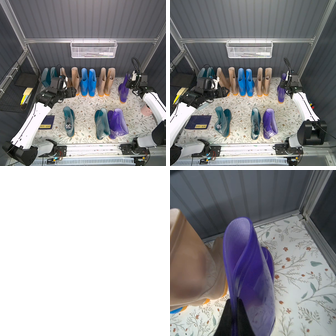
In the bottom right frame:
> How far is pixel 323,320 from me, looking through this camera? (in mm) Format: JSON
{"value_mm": 293}
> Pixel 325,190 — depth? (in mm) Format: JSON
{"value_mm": 376}
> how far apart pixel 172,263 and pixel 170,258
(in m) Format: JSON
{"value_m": 0.007}
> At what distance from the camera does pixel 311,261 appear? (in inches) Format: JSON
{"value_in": 14.3}
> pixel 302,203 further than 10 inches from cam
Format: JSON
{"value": true}
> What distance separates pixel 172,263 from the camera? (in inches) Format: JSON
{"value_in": 4.7}
